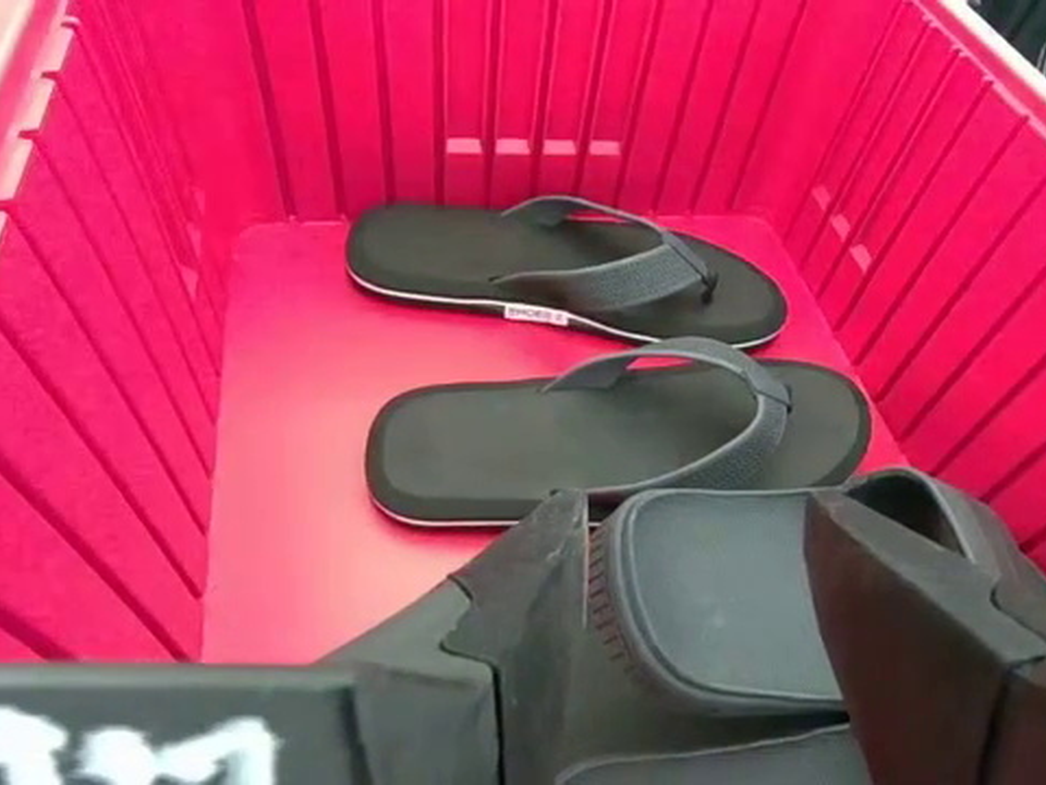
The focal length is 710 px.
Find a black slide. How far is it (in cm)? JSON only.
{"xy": [619, 280], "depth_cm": 42.0}
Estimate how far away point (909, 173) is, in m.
0.423
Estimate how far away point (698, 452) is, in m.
0.386
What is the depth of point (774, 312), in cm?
47.9
